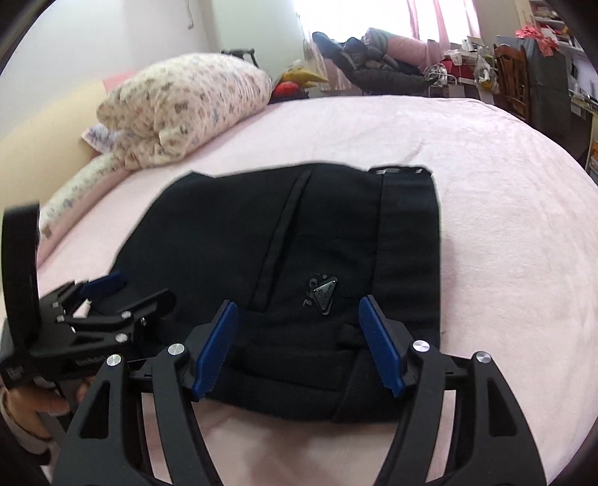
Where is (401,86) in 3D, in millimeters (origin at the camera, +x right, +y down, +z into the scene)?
(612, -934, 1046)

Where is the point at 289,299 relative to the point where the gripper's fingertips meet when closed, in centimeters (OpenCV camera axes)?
(-0.7, -0.3, 0.7)

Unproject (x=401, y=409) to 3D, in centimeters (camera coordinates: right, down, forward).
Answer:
(4.5, 7.3, 7.5)

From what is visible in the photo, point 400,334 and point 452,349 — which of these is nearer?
point 400,334

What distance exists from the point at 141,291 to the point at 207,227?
0.089 m

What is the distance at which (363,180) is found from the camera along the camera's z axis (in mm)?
174

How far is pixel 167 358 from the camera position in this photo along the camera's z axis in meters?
0.062

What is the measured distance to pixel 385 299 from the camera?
0.115 metres

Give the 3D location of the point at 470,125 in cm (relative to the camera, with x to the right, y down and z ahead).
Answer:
(47.7, -32.7, 44.6)

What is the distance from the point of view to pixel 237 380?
0.333 ft

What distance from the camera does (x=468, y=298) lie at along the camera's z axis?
0.144m

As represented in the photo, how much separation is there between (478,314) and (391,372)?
125 mm

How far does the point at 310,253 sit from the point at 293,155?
0.323m

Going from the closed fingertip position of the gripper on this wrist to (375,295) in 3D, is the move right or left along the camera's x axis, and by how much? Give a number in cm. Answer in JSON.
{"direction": "right", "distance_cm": 4.0}

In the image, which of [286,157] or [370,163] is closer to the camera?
[370,163]

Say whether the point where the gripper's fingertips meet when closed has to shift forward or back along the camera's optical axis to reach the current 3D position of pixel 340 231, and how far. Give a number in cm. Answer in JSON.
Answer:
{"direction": "forward", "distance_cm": 2.4}

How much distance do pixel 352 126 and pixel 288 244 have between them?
0.474 m

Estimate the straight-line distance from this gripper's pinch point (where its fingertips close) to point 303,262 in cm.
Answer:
3.2

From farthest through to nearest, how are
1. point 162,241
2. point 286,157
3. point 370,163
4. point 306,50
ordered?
point 306,50 > point 286,157 > point 370,163 > point 162,241

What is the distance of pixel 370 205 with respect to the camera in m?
0.156

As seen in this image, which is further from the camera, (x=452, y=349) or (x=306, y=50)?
(x=306, y=50)

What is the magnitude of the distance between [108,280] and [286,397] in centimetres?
19.5

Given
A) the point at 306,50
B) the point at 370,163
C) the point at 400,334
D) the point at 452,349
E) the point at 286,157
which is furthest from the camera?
the point at 306,50

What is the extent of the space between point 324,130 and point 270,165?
202 mm

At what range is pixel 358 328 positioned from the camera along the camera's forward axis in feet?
0.360

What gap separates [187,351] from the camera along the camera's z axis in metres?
0.067

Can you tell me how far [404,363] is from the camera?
0.064m
